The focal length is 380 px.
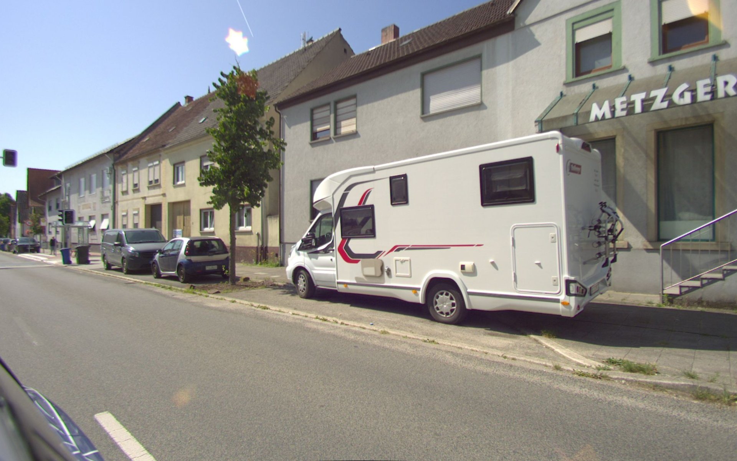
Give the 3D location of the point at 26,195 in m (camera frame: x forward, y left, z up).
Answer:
(71.36, 62.69, 6.06)

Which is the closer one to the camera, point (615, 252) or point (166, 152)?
point (615, 252)

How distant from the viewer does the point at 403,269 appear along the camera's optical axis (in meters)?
6.86

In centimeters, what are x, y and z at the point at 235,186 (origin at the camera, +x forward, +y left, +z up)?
(1082, 361, 118)

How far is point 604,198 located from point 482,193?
2.44 metres

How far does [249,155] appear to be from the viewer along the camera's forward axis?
410 inches

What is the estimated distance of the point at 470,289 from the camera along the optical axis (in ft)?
19.6

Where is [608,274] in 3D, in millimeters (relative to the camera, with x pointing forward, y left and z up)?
(6261, -4023, -724)

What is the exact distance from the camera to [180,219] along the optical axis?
80.3ft

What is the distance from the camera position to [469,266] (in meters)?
5.98

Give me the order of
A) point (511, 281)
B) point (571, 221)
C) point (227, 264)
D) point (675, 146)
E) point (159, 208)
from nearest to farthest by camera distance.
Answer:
1. point (571, 221)
2. point (511, 281)
3. point (675, 146)
4. point (227, 264)
5. point (159, 208)

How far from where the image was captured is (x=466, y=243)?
5997 millimetres

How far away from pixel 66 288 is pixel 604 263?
14.4m

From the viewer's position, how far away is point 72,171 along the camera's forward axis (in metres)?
38.5

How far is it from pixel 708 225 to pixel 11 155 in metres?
32.7

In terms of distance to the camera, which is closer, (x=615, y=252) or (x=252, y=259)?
(x=615, y=252)

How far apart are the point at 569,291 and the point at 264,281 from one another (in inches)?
385

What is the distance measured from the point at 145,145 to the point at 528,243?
33235 millimetres

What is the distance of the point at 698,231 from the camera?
6.69 m

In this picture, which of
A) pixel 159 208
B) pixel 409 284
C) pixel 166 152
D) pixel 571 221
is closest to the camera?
pixel 571 221

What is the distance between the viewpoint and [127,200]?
30.1 metres

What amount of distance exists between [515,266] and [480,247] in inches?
23.5

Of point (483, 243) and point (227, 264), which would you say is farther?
point (227, 264)
